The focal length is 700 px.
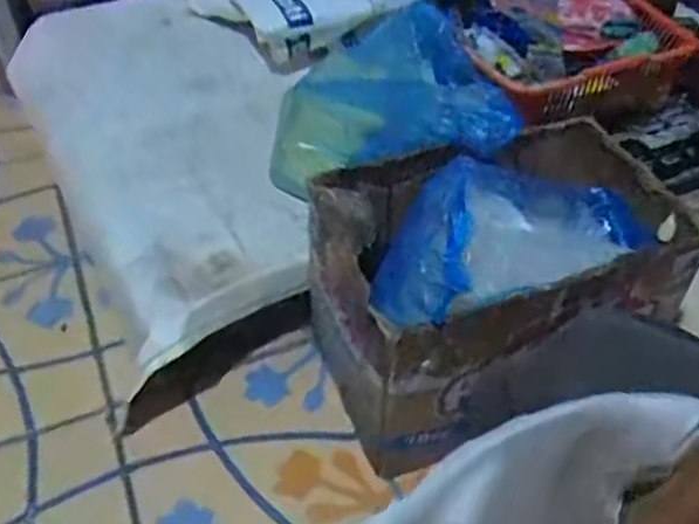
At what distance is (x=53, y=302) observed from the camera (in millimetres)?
905

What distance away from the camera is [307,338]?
0.869 m

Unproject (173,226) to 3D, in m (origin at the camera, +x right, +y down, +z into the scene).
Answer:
(-0.213, -0.043, 0.866)

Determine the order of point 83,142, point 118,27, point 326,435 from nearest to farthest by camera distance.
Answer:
point 326,435
point 83,142
point 118,27

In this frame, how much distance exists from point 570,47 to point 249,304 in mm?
650

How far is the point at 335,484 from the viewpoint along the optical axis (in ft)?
2.385

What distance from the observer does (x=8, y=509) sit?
719 millimetres

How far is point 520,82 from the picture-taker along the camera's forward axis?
2.891 ft

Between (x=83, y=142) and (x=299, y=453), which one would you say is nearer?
(x=299, y=453)

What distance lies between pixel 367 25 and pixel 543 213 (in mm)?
444

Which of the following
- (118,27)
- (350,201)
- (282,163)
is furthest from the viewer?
(118,27)

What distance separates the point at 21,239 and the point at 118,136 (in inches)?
7.70

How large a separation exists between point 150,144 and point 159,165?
5.2 cm

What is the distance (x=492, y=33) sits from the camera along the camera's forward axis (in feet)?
2.870

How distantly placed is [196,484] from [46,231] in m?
0.457

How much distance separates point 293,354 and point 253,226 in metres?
0.164

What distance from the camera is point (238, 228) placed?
32.69 inches

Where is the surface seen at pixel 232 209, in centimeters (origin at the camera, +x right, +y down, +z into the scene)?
(-14.0, -6.3, 85.3)

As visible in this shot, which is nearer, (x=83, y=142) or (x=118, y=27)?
(x=83, y=142)

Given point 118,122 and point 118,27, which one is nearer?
point 118,122

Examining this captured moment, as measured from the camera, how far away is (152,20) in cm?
115.2

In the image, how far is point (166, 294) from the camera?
0.758 metres

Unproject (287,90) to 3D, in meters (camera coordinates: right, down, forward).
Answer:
(-0.084, -0.232, 0.955)
